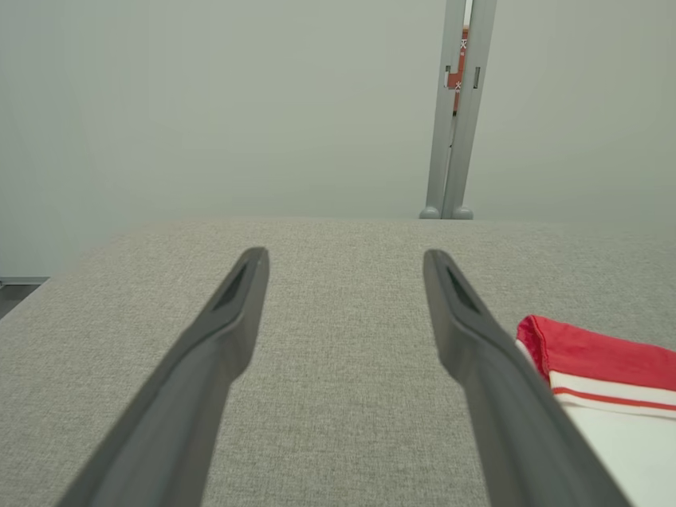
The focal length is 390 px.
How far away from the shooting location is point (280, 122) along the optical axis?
69.8cm

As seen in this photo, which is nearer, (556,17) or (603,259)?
(603,259)

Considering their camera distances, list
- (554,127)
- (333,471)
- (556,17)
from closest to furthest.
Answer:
(333,471) → (556,17) → (554,127)

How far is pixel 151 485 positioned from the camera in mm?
55

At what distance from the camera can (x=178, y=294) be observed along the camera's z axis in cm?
33.0

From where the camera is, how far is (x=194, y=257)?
15.17 inches

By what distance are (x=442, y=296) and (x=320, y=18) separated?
0.653 m

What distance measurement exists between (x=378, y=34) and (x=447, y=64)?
12.7 cm

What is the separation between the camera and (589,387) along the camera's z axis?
0.214m

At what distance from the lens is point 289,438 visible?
0.217 m

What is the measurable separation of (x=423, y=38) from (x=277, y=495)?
662 millimetres

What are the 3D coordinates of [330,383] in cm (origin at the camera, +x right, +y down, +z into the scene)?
(-0.5, 8.1, 24.6)

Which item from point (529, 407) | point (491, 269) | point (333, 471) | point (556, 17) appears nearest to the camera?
point (529, 407)

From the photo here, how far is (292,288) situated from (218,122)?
0.492 m

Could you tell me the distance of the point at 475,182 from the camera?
2.475ft

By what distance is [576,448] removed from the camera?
0.191 ft

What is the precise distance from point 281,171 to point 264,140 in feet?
0.220

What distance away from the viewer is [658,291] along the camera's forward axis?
0.318 m

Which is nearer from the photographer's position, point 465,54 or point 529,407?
point 529,407

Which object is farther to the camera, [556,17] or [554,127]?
[554,127]

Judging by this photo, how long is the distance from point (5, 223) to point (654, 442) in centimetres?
108.3

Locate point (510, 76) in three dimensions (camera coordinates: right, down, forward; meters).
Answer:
(0.294, -0.301, 0.650)

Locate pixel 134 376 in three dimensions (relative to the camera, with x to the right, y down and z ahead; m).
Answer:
(-0.136, 0.082, 0.258)
